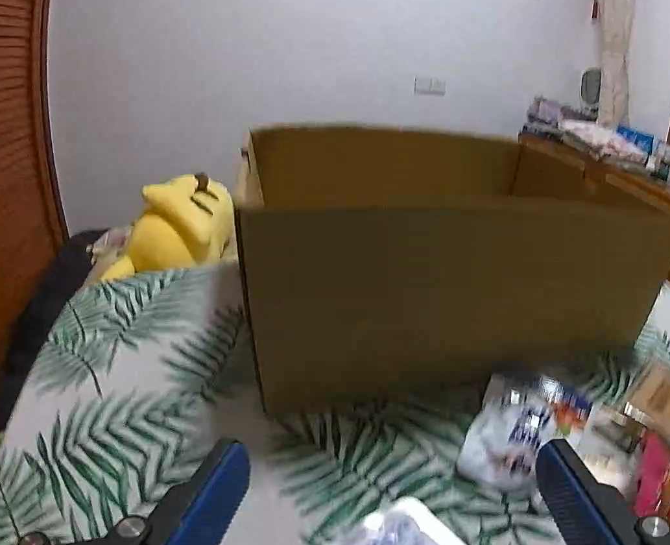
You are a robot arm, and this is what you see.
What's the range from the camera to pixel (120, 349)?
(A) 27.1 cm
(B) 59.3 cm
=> A
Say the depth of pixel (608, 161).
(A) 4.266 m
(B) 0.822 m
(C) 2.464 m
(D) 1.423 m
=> D
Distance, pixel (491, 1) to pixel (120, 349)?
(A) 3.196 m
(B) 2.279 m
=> B
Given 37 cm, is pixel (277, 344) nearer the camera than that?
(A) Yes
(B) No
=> A
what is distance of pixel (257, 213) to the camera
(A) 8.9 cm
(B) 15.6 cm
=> B
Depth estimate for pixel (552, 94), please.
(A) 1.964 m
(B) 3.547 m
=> A
